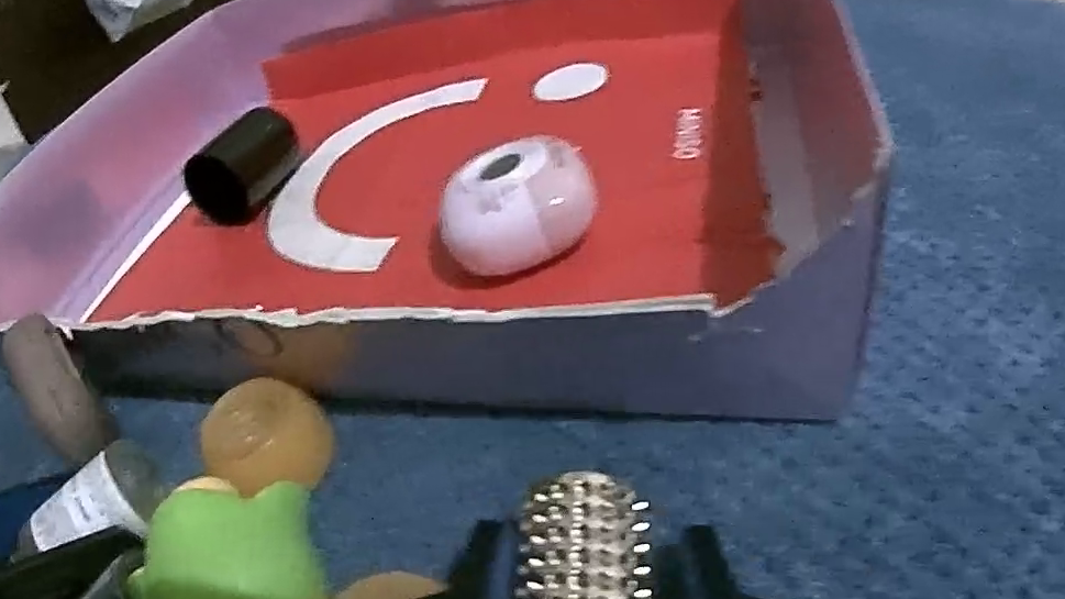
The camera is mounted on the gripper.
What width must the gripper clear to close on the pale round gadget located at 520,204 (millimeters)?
About 45 millimeters
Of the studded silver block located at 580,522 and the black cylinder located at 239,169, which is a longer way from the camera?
The black cylinder
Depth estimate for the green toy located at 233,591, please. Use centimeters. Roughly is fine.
About 11 centimeters
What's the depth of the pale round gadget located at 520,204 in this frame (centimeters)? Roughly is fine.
About 18 centimeters
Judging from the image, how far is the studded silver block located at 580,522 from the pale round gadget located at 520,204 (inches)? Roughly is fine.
About 4 inches
